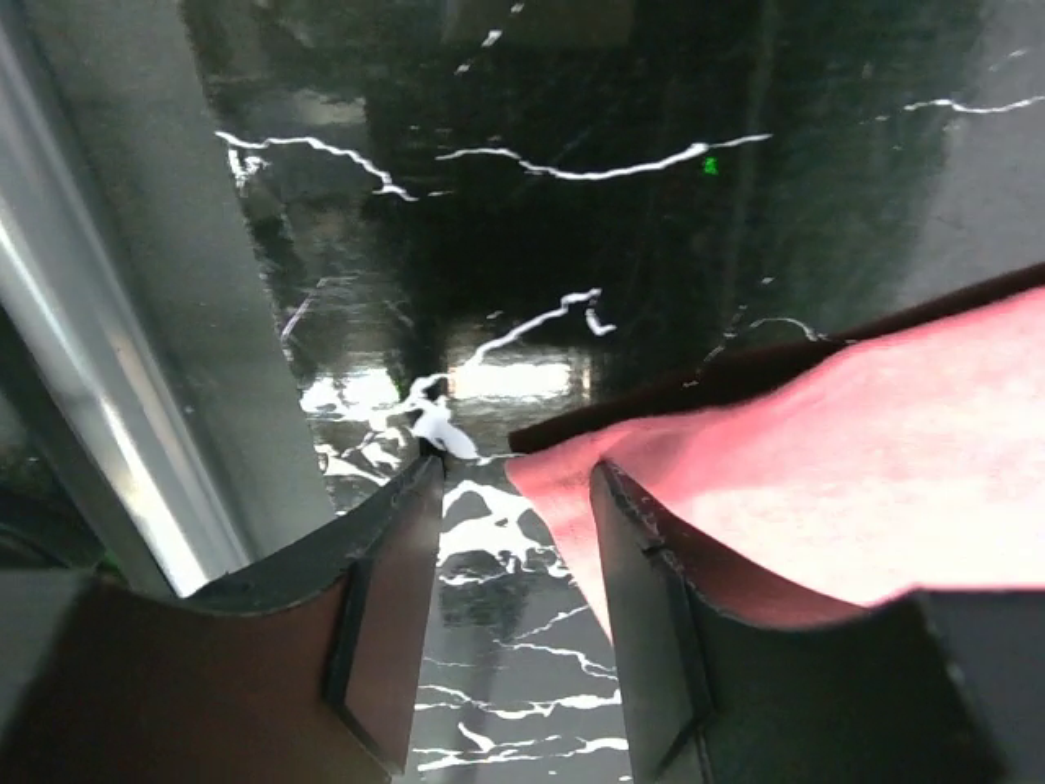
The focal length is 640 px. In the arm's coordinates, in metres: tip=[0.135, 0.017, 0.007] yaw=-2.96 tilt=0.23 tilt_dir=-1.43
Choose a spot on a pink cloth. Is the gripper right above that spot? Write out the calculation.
Pink cloth: pixel (884, 474)
Spot straight below the gripper: (516, 478)
Error right in the picture ≈ 0.088 m
Error up in the picture ≈ 0.001 m
Picture right, in the arm's axes = (cos(yaw), sin(yaw)) = (cos(-2.96), sin(-2.96)) = (-0.984, -0.181)
Picture up, in the arm's axes = (-sin(yaw), cos(yaw)) = (0.181, -0.984)
Move = error right * picture right + error up * picture up = 0.088 * (-0.984, -0.181) + 0.001 * (0.181, -0.984) = (-0.086, -0.017) m
Goal = tip + move = (0.135, 0.017) + (-0.086, -0.017) = (0.049, 0.000) m
Distance to move = sqrt((-0.086)^2 + (-0.017)^2) = 0.088 m
Lined up (within 0.02 m)? 0.088 >= 0.02, so no
